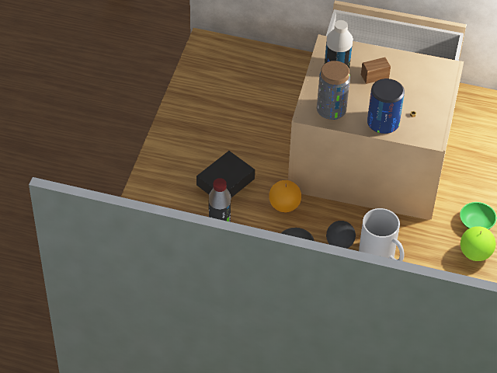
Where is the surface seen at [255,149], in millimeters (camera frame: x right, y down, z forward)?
(18, -91, 3367)

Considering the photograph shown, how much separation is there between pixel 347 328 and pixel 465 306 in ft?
0.865

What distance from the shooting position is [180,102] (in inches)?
136.35

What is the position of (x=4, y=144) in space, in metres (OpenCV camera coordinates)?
(-0.804, -0.139, 4.486)

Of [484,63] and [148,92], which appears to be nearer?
[484,63]

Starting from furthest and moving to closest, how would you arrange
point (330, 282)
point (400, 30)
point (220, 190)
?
point (400, 30) → point (220, 190) → point (330, 282)

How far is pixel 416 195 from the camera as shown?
318.1 cm

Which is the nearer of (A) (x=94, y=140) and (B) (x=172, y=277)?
(B) (x=172, y=277)

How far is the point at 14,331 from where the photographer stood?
4.021m

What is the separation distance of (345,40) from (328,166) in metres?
0.299

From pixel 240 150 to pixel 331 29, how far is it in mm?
371

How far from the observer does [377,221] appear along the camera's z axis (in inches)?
123.69

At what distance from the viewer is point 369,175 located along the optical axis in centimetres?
316.8

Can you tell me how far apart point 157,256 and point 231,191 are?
627mm

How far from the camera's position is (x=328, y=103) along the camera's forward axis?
10.021 ft

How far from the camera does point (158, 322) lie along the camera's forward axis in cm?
283.2

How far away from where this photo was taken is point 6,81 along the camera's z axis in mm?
4665
